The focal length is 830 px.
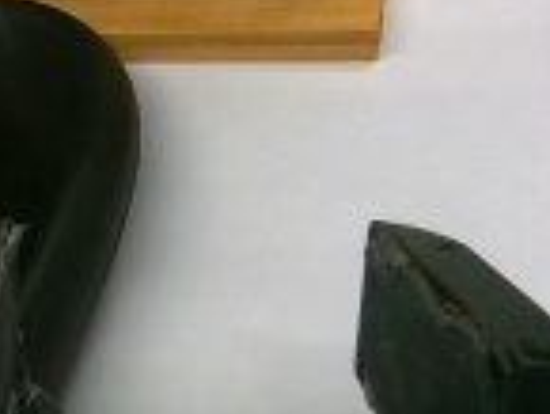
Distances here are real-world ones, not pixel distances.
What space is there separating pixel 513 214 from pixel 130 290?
0.258 ft

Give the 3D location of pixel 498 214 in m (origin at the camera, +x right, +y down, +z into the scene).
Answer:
(0.044, 0.002, 0.177)

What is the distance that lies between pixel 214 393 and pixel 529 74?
0.367 feet

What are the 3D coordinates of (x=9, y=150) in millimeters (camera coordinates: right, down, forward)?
(-60, -13, 181)

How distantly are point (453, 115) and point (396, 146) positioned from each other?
0.016m

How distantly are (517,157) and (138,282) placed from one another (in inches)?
3.36

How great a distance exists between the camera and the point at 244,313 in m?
0.163

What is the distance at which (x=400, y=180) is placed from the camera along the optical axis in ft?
0.613

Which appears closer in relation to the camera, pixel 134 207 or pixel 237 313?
pixel 237 313

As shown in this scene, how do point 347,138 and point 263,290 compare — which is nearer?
point 263,290

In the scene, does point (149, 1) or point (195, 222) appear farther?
point (149, 1)

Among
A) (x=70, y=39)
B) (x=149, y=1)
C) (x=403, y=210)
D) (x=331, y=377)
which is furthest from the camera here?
(x=149, y=1)

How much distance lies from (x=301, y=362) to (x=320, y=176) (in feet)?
0.165

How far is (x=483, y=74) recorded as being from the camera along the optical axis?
21.1cm

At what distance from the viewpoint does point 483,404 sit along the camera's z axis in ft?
0.251

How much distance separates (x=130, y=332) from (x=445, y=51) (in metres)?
0.111

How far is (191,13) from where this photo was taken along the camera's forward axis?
230 mm

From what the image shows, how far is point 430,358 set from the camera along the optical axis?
0.087m

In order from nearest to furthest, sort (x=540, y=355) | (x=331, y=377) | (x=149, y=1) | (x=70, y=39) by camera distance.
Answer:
(x=540, y=355)
(x=331, y=377)
(x=70, y=39)
(x=149, y=1)

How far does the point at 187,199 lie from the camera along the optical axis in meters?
0.188

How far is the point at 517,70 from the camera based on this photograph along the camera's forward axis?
0.210 m

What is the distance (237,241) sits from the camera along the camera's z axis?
178 mm

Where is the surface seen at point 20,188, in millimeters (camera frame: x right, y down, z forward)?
(-54, -4, 170)
